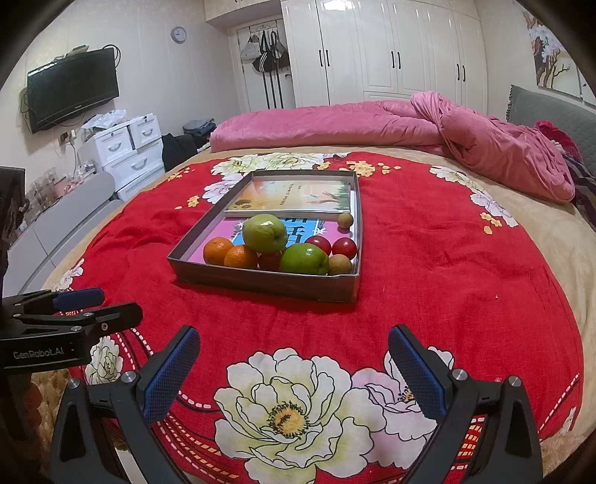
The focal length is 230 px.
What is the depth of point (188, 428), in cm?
14.0
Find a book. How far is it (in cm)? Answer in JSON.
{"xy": [311, 198], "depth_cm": 38.2}
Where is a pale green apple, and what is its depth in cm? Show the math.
Position in the image: (263, 231)
Edge pixels: (242, 233), (287, 233)
Size in pixels = 287 - 242 = 45 px
Actual size ~ 4.6 cm
Depth = focal length * actual size / size in pixels = 230 * 4.6 / 45 = 23.5 cm
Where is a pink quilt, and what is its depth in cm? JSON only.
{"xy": [433, 130], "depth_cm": 61.3}
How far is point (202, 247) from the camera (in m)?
0.312
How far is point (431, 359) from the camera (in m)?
0.072
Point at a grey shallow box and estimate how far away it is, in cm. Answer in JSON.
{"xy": [321, 288], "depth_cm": 21.6}
